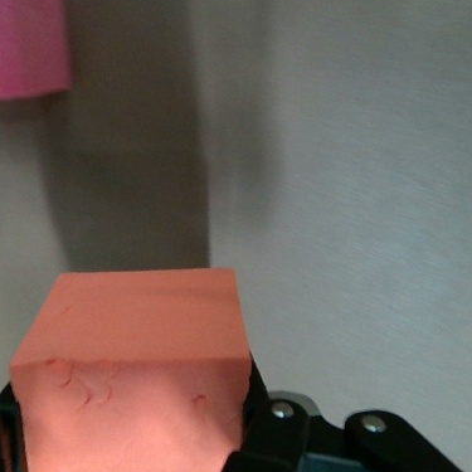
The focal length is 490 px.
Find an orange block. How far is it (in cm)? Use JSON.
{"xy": [134, 364], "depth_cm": 11.5}
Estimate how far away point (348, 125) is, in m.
0.194
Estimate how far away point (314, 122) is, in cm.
19.6
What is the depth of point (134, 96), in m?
0.206
